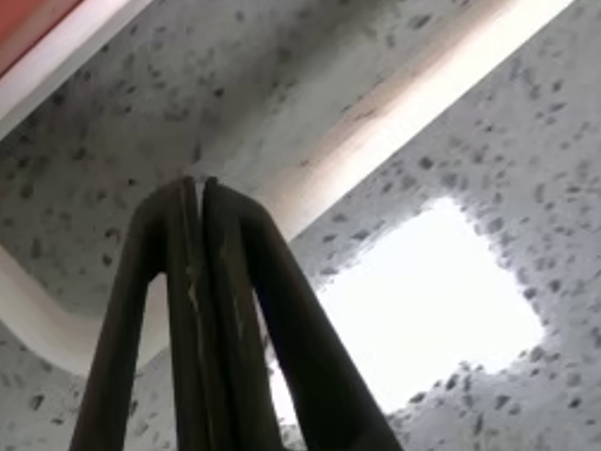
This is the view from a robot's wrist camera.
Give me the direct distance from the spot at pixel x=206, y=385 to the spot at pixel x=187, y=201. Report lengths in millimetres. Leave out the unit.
35
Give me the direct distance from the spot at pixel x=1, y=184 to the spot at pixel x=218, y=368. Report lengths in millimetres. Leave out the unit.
99
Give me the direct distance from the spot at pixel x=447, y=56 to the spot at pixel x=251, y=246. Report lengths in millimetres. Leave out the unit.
52
